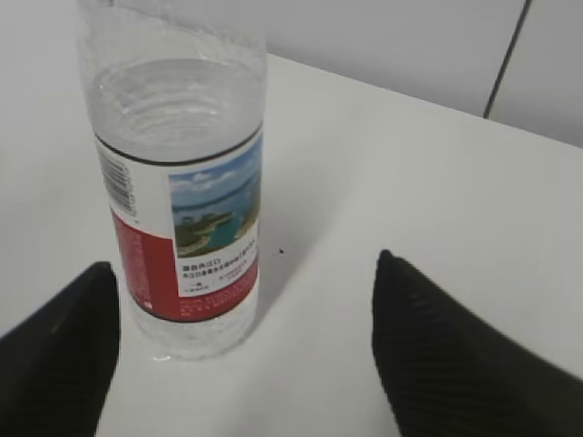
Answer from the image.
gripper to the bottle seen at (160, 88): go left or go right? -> The answer is left.
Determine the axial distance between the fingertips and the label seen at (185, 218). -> About 5 centimeters.
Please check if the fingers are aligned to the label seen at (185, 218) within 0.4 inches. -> no
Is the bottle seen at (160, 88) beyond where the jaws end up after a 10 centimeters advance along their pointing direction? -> no
